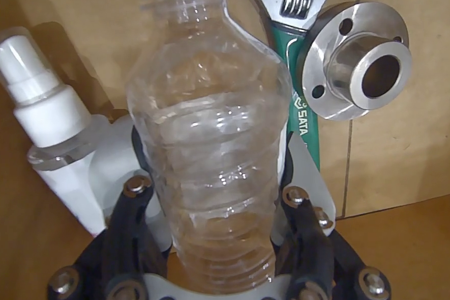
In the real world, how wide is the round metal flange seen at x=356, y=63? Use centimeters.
Around 6.0 centimeters
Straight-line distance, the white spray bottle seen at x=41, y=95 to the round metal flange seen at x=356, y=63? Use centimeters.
Around 13.7 centimeters
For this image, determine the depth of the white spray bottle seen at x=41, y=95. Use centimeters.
Around 10.4 centimeters
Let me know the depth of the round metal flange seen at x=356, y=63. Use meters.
Around 0.101 meters
